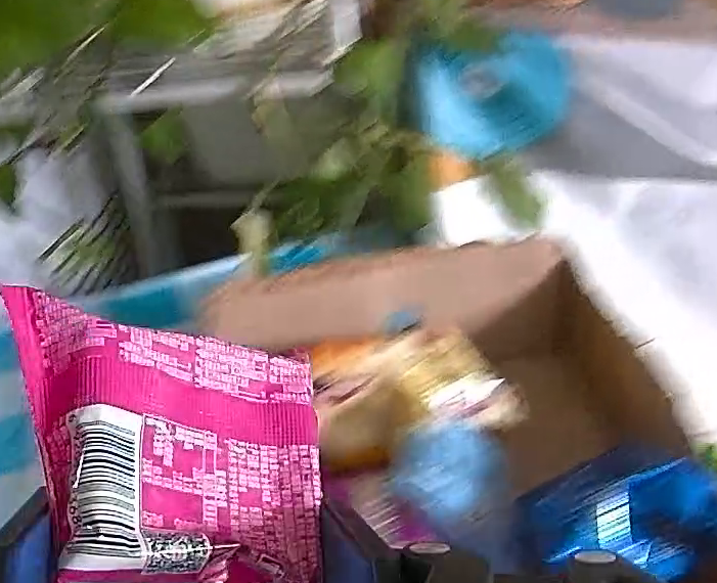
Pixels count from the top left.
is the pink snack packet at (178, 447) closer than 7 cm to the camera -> no
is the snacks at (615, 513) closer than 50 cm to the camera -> yes
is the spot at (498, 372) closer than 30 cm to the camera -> no
